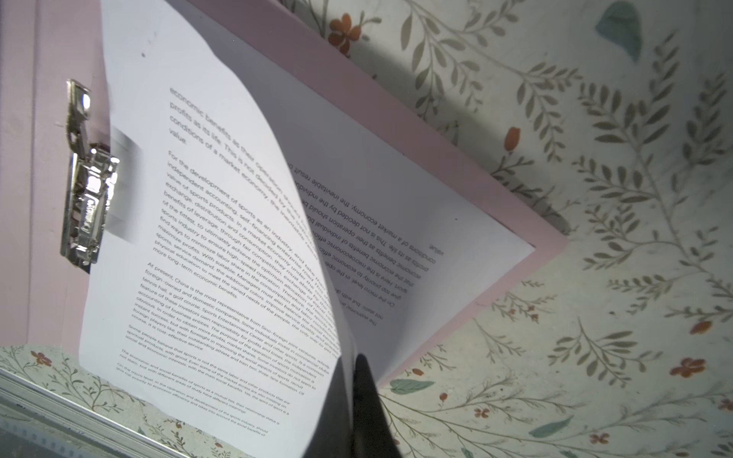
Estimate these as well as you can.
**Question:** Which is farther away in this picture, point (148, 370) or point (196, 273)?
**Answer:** point (148, 370)

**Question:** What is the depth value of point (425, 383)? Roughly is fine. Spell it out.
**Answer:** nineteen centimetres

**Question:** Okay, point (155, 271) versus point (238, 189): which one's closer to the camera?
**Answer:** point (238, 189)

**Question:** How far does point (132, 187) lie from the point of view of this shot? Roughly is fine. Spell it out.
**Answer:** fourteen centimetres

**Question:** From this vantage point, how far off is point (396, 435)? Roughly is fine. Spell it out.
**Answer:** twenty-two centimetres

